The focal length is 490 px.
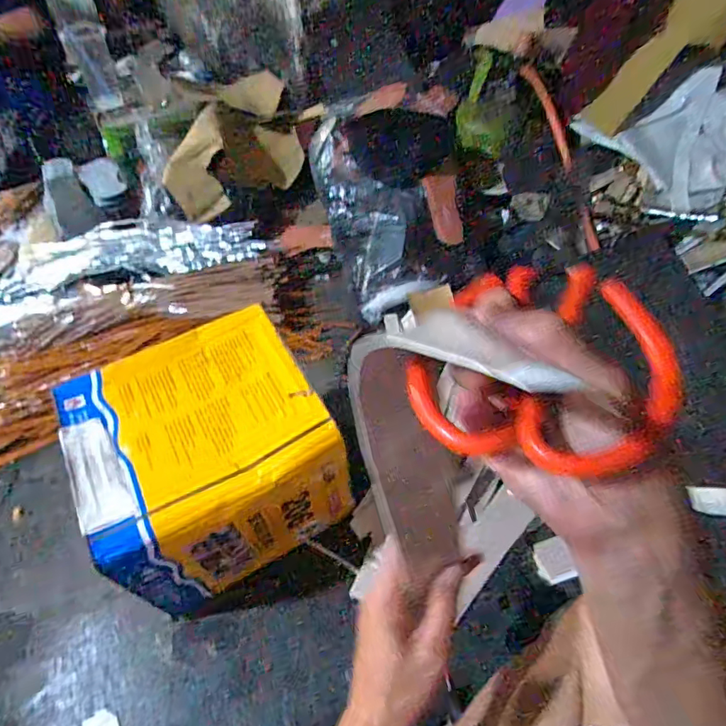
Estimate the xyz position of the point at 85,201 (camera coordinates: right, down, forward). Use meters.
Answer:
(-0.667, -0.389, 1.178)

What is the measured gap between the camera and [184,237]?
1.03 meters

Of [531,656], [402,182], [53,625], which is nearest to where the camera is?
[531,656]

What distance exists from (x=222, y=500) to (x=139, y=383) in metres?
0.18

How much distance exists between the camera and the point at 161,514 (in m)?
0.47

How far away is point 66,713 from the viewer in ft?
1.86

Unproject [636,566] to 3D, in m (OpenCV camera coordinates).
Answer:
(0.121, 0.090, 0.216)

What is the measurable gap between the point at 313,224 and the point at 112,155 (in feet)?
1.66

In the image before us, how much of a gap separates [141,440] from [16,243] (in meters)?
1.00

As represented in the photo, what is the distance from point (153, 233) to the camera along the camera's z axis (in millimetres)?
1046

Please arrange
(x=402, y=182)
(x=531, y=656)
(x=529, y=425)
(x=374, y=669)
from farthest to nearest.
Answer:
(x=402, y=182), (x=531, y=656), (x=374, y=669), (x=529, y=425)

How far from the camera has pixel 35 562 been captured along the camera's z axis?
67.3cm

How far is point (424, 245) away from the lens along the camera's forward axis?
3.139ft

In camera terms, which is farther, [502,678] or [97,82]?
[97,82]

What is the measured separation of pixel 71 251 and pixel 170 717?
0.95 metres

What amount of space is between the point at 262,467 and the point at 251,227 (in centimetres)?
66.3

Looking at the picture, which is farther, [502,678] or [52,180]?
[52,180]

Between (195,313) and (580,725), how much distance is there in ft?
2.75

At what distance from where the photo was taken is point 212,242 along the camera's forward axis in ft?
3.33

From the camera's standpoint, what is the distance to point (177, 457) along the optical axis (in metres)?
0.51

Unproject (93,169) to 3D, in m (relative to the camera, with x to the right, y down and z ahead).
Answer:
(-0.655, -0.470, 1.187)

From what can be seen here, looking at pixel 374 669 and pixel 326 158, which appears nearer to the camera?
pixel 374 669

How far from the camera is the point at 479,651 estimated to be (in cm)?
48.9
